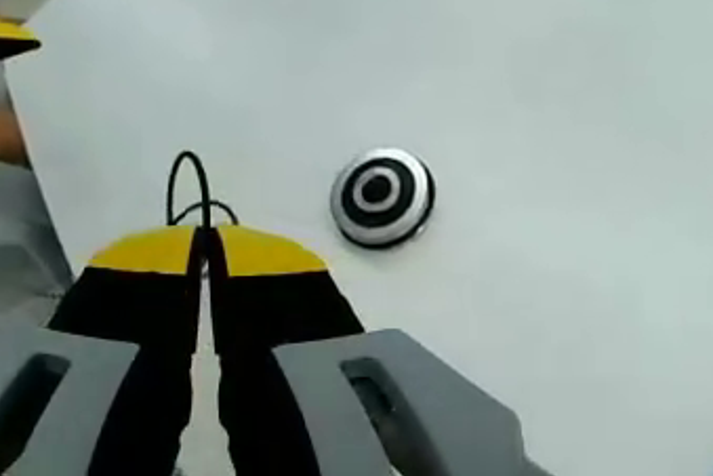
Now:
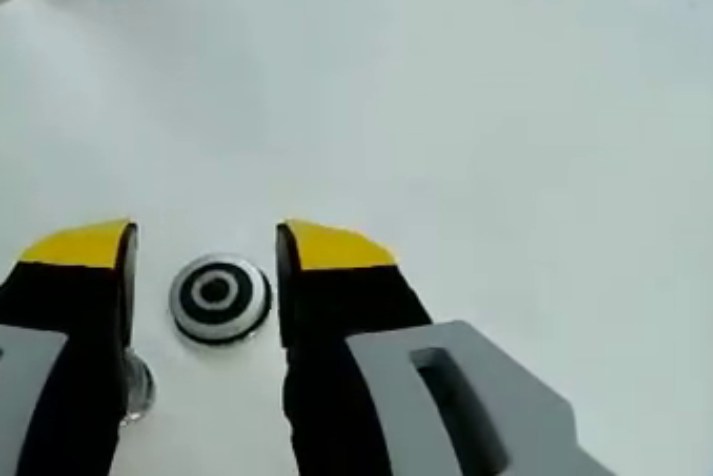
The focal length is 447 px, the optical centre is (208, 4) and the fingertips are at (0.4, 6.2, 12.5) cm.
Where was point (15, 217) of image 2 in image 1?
[148, 173]
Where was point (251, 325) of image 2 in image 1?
[418, 220]
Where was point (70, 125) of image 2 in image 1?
[177, 69]
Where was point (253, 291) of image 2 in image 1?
[416, 184]
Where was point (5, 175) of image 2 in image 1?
[127, 138]
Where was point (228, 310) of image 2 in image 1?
[392, 209]
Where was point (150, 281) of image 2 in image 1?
[304, 199]
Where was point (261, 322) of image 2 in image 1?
[427, 216]
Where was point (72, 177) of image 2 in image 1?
[195, 119]
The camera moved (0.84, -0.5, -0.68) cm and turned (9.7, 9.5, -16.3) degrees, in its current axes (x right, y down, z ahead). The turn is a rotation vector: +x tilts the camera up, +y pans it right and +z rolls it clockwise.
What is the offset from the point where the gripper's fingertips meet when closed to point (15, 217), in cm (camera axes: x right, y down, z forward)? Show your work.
In image 1: (148, 173)
Lens distortion: too large to triangulate
Depth ≈ 23.4 cm
Right of the camera ≈ -11.8 cm
Down from the camera ≈ 13.1 cm
From the fingertips = (right, down, depth) − fingertips = (-11.8, 13.1, 23.4) − (0.4, 6.2, 12.5) = (-12.2, 6.9, 10.9) cm
Between the fingers? no
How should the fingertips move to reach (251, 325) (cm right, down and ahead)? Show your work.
In image 1: (418, 220)
Lens distortion: too large to triangulate
Depth ≈ 14.3 cm
Right of the camera ≈ 1.7 cm
Down from the camera ≈ 12.7 cm
From the fingertips = (right, down, depth) − fingertips = (1.7, 12.7, 14.3) − (0.4, 6.2, 12.5) = (1.3, 6.5, 1.8) cm
Between the fingers? no
